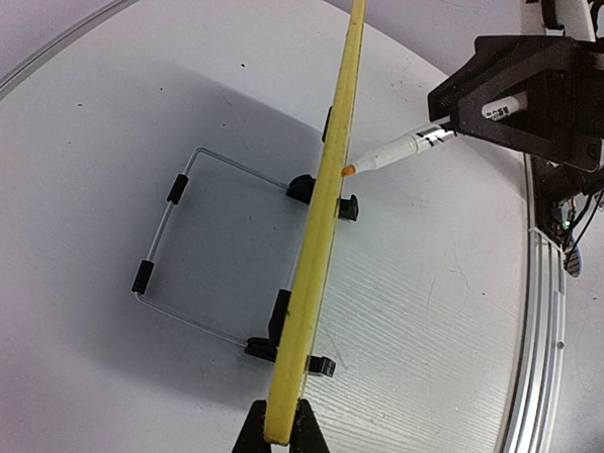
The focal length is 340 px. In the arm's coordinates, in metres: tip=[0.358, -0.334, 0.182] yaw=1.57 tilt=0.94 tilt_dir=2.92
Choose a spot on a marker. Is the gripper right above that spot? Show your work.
Marker: pixel (430, 136)
Going straight down, the gripper lands at: (220, 401)
Error right in the picture: about 0.058 m
Error up in the picture: about 0.101 m
Picture right, in the arm's axes = (cos(yaw), sin(yaw)) = (cos(1.57), sin(1.57)) = (0.001, 1.000)
Picture up, in the arm's axes = (-sin(yaw), cos(yaw)) = (-1.000, 0.001)
Move = error right * picture right + error up * picture up = 0.058 * (0.001, 1.000) + 0.101 * (-1.000, 0.001) = (-0.101, 0.058) m
Target = tip + move = (0.358, -0.334) + (-0.101, 0.058) = (0.257, -0.276) m
Distance to move = sqrt((-0.101)^2 + 0.058^2) = 0.116 m
Lined up (within 0.02 m)? 0.116 >= 0.02, so no
